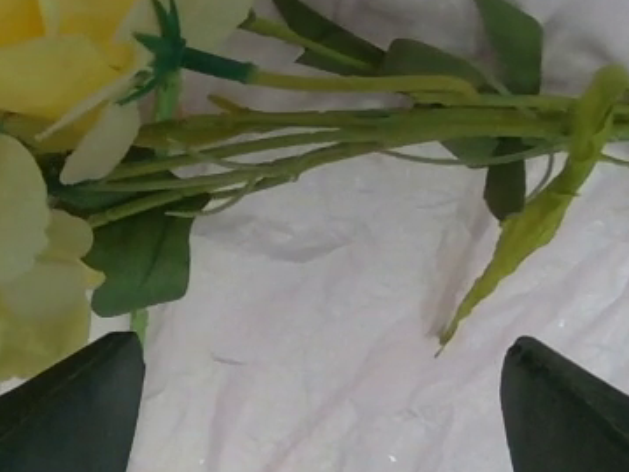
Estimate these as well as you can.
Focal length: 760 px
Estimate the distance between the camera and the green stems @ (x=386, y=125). I'd say 186 mm.
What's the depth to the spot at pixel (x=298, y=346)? The camera is 232 mm from the spot at pixel (x=298, y=346).
